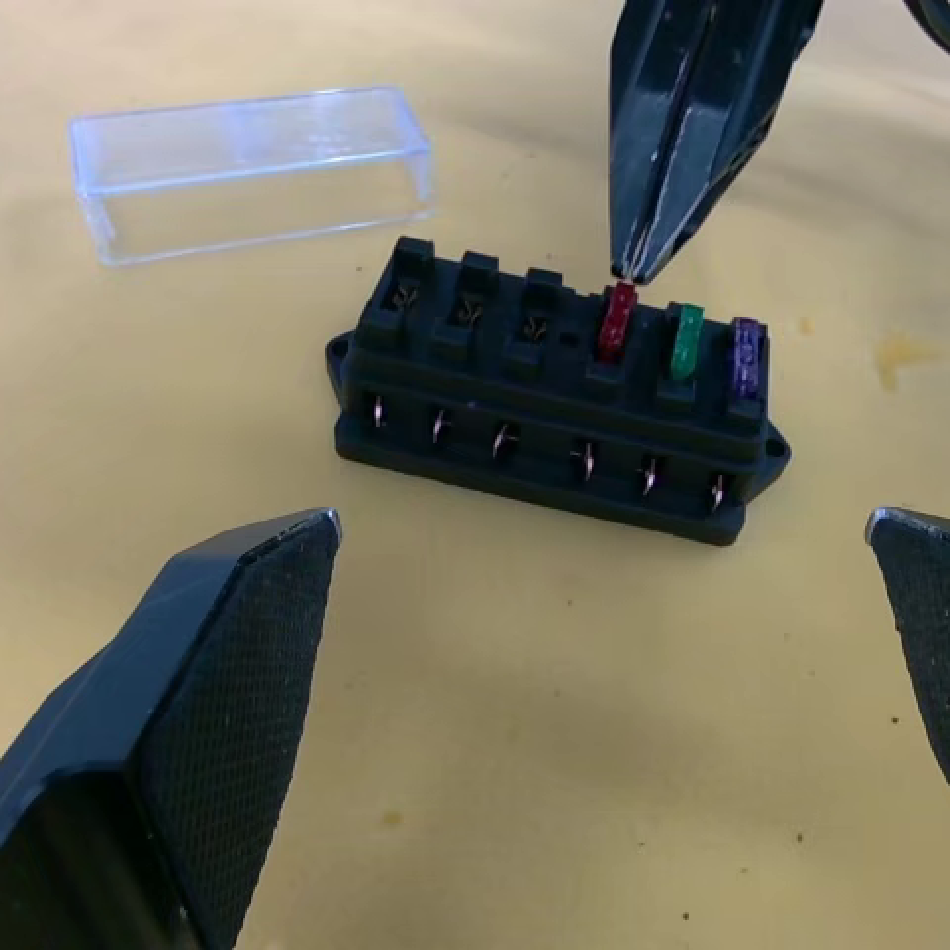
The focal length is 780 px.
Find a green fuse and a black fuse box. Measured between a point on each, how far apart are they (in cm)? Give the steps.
Green fuse: at (691, 315), depth ≈ 17.7 cm
Black fuse box: at (475, 377), depth ≈ 17.2 cm
Difference in the image plane ≈ 5.1 cm
Depth difference = 17.7 − 17.2 = 0.5 cm
Straight-line distance = √(difference in the image plane² + depth difference²) = √(5.1² + 0.5²) = 5.1 cm
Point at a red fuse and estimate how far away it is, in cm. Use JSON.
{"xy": [612, 337], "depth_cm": 17.4}
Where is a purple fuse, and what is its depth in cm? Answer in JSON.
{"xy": [749, 331], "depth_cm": 18.1}
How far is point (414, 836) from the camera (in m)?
0.137
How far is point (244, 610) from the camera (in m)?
0.072
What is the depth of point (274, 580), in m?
0.080
